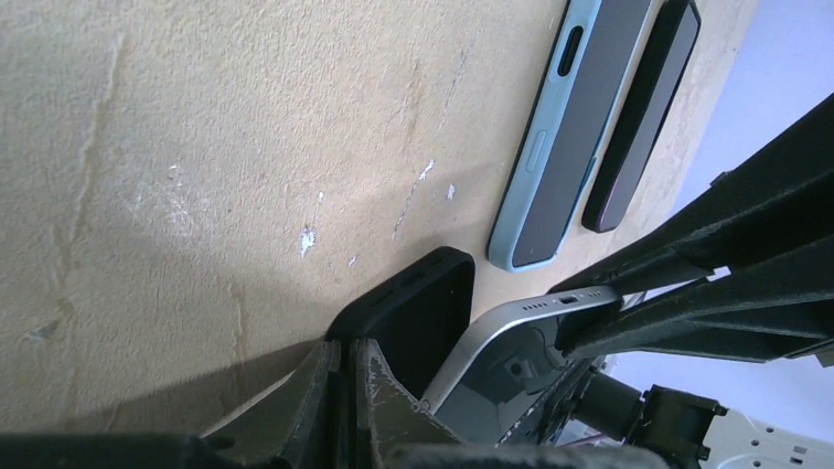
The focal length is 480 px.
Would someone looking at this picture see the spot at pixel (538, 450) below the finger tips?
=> Yes
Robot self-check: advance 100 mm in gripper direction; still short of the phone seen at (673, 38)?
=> Yes
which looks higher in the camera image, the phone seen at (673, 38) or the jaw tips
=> The phone seen at (673, 38)
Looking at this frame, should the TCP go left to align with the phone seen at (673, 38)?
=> No
